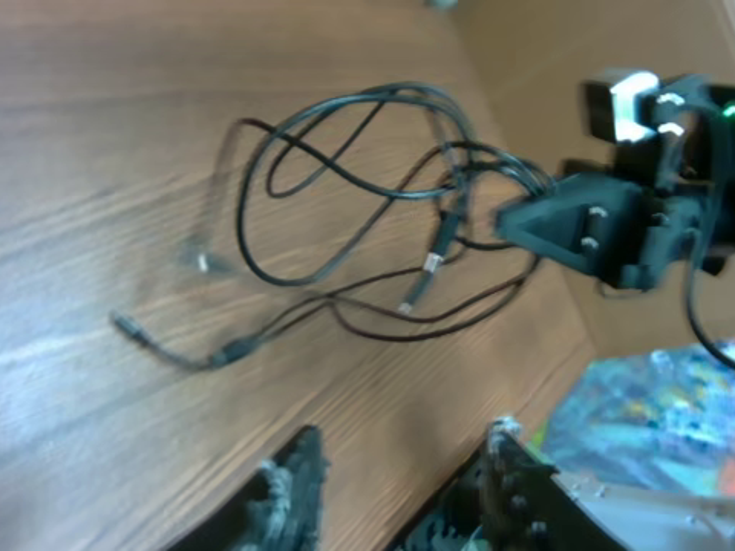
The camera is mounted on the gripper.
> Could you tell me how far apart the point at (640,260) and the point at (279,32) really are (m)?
Just about 0.608 meters.
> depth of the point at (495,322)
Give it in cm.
That's 84.0 centimeters.
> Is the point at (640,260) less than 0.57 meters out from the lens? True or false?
true
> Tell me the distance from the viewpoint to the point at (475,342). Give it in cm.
Roughly 79.3 centimeters from the viewpoint.
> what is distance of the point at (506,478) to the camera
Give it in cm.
Looks like 7.3 centimeters.
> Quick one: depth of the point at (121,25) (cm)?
Approximately 57.0 centimeters.
